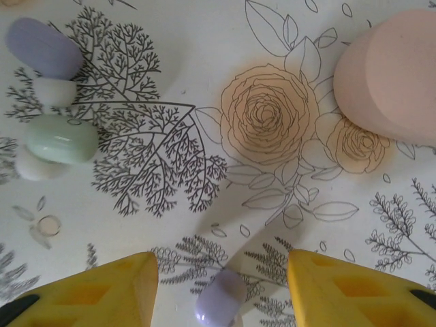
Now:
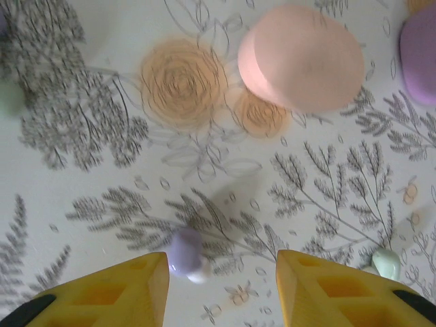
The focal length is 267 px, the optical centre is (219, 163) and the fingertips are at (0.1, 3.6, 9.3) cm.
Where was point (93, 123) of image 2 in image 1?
[167, 163]
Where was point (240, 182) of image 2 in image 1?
[333, 229]
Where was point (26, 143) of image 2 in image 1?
[98, 188]
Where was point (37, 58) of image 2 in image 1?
[112, 96]
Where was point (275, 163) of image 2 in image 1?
[375, 205]
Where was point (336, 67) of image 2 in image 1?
out of view
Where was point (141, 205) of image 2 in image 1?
[218, 255]
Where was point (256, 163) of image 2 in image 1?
[352, 206]
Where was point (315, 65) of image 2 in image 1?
out of view
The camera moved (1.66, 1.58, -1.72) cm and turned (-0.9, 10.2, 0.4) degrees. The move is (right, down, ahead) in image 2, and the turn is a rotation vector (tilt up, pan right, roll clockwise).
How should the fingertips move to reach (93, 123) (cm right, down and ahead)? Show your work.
Same point in image 1: (167, 163)
Lens distortion: small
With the camera's turn undone = (167, 163) rotated by (0.9, -10.2, -0.4) degrees = (115, 159)
Shift in y = 159 - 123 = 36 px
Pixels from centre = 159 - 163 = -4 px
Depth = (focal length * move down - pixels from centre * move ahead) / shift = (267 * 1.58 - (-4) * (-1.72)) / 36 = (421.86 - 6.88) / 36 = 414.98 / 36 = 11.5 cm
Right of the camera = (x - centre x) * depth / focal length = (93 - 219) * 11.5 / 267 = -5.4 cm
Down from the camera = (y - centre y) * depth / focal length = (123 - 163) * 11.5 / 267 = -1.7 cm
From the fingertips = (right, down, depth) - fingertips = (-5.4, -1.7, 11.5) - (0.1, 3.6, 9.3) = (-5.5, -5.3, 2.2) cm
Between the fingers? no
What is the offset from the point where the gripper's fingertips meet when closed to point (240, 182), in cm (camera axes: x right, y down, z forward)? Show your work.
Same point in image 1: (333, 229)
Lens distortion: small
With the camera's turn undone = (333, 229) rotated by (0.9, -10.2, -0.4) degrees = (280, 220)
Shift in x = 280 - 240 = 40 px
Pixels from centre = 280 - 219 = 61 px
Depth = (focal length * move right - pixels from centre * move ahead) / shift = (267 * 1.66 - 61 * (-1.72)) / 40 = (443.22 - (-104.92)) / 40 = 548.14 / 40 = 13.7 cm
Right of the camera = (x - centre x) * depth / focal length = (240 - 219) * 13.7 / 267 = 1.1 cm
Down from the camera = (y - centre y) * depth / focal length = (182 - 163) * 13.7 / 267 = 1.0 cm
From the fingertips = (right, down, depth) - fingertips = (1.1, 1.0, 13.7) - (0.1, 3.6, 9.3) = (1.0, -2.6, 4.4) cm
Between the fingers? no
